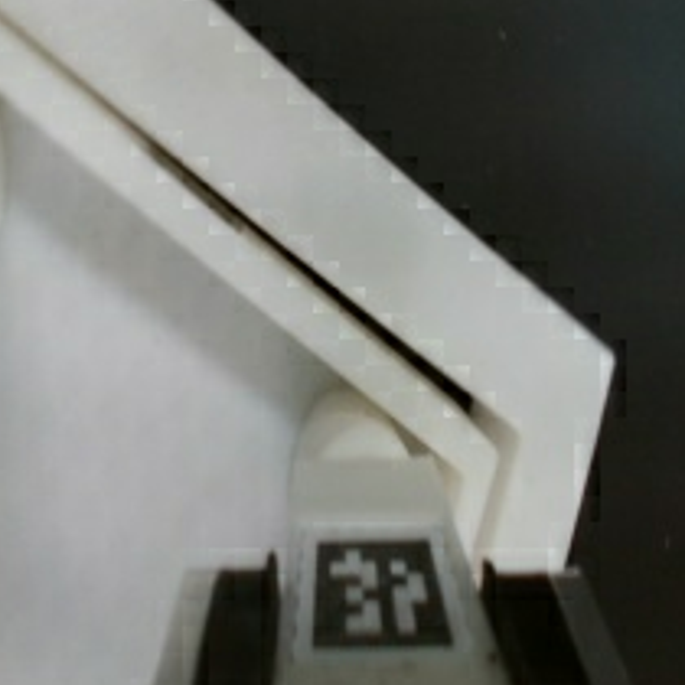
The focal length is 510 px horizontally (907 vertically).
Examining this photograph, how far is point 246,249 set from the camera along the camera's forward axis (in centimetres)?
11.4

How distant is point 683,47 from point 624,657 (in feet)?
0.359

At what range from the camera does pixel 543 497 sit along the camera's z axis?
0.128 meters

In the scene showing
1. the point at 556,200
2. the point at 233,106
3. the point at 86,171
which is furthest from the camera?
the point at 556,200

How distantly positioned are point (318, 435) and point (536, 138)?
80mm

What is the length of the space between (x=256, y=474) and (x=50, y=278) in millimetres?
60

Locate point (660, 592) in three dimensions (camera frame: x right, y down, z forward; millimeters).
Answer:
(104, 46, 169)

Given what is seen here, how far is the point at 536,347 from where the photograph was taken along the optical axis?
0.124 meters

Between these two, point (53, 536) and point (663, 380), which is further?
point (663, 380)

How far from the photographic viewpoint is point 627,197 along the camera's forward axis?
15.6cm

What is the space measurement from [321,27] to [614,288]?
0.099 meters

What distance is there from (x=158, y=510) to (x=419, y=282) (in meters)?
0.080

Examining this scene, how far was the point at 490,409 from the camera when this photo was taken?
0.125 metres

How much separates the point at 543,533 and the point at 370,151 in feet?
0.225

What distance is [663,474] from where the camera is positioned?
0.543 ft

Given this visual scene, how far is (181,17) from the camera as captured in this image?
0.107 m

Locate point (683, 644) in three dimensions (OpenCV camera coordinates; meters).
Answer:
(0.114, 0.057, 0.172)

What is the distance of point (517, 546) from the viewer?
0.128 meters

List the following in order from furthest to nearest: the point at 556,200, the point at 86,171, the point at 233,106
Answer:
the point at 556,200
the point at 86,171
the point at 233,106

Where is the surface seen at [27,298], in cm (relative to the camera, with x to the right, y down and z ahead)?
(-8.0, -0.6, 13.2)

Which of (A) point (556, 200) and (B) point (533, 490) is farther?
(A) point (556, 200)

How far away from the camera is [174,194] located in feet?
0.366

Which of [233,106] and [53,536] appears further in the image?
[53,536]
